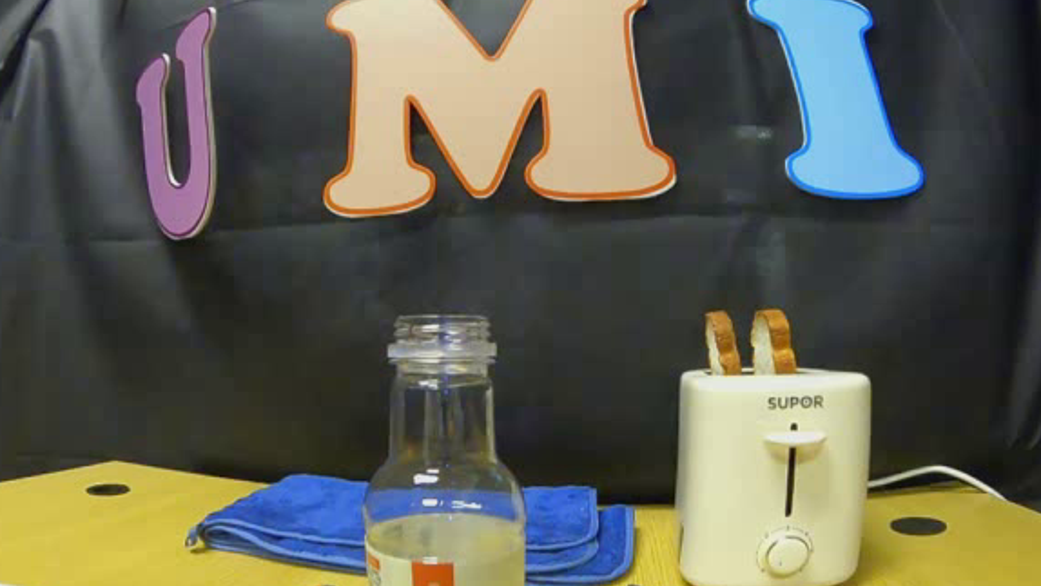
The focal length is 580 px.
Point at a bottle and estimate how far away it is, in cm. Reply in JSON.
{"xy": [443, 490], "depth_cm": 19.4}
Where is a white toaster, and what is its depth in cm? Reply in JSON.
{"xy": [773, 427], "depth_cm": 32.0}
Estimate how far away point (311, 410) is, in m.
0.642
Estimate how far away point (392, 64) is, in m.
0.586
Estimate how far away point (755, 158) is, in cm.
52.3
